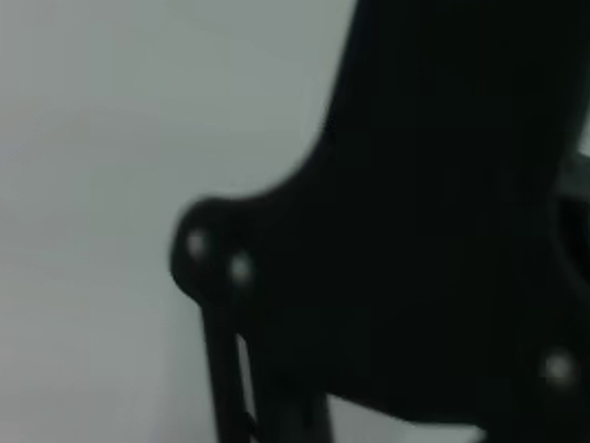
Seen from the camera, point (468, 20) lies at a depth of 207 mm.
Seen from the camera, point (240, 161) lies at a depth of 520 mm.
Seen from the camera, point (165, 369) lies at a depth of 386 mm.
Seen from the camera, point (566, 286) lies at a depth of 204 mm.
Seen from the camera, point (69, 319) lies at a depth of 409 mm.
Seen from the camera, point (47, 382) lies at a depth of 378 mm.
